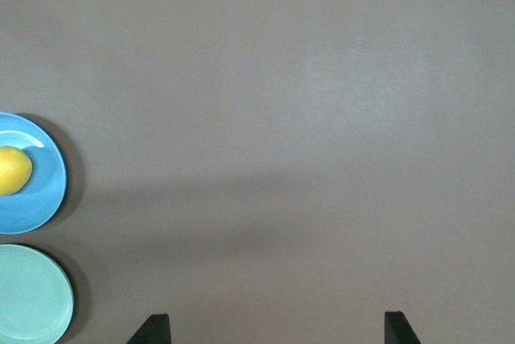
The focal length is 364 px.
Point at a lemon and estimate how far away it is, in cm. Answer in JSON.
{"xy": [12, 169], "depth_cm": 54.0}
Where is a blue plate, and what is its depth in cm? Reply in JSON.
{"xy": [43, 204], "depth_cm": 59.7}
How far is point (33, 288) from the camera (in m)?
0.623
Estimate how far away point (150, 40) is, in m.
0.577
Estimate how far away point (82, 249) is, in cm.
62.4
